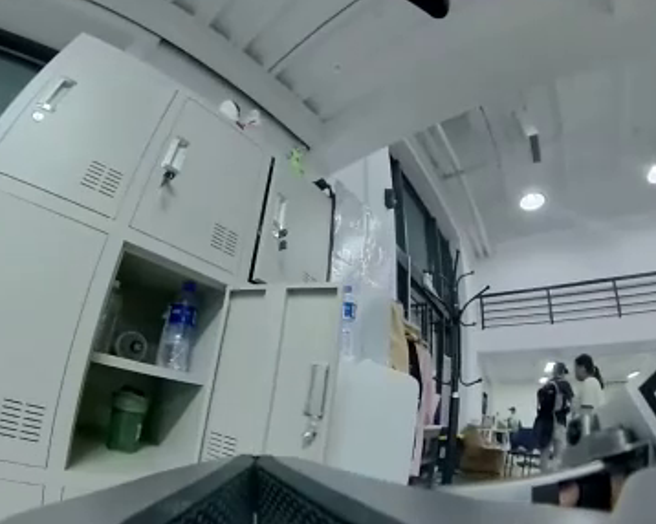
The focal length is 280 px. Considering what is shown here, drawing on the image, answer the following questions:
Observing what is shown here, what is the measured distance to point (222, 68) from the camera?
1.373 metres

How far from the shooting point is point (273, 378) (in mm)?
462

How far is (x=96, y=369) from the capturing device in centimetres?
51.2

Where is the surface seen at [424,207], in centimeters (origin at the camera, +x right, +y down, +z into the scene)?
(184.7, -105.1, 555.5)

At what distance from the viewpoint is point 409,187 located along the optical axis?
5.117 metres

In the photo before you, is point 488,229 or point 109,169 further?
point 488,229

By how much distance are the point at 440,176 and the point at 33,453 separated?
5974mm

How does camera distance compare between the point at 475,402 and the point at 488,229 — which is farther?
the point at 488,229

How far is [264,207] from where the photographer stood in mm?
737

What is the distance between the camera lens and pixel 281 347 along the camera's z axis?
0.496 m

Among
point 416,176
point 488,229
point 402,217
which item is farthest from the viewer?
point 488,229

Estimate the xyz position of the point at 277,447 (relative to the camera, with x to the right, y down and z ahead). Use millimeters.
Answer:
(-71, 316, 400)

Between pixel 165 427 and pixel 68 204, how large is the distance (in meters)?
0.573

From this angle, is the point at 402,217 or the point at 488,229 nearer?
the point at 402,217

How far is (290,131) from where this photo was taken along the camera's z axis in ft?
5.806

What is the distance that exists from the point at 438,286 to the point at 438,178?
196.8 centimetres

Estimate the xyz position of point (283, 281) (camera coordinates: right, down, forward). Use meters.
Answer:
(-0.112, 0.047, 0.702)

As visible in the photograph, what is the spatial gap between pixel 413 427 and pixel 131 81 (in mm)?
1354

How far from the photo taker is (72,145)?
0.371 meters

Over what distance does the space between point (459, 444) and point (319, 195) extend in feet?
15.124

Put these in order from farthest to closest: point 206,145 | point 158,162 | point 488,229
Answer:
point 488,229, point 206,145, point 158,162

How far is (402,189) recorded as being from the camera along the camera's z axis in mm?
4338

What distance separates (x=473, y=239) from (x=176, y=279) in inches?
284.81
